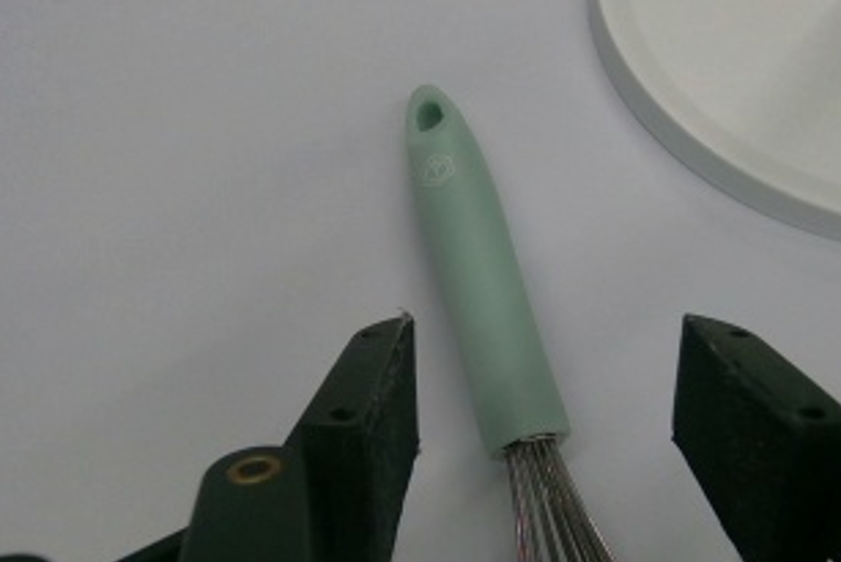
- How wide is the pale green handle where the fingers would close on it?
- approx. 21 millimeters
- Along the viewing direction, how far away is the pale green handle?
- approx. 142 millimeters
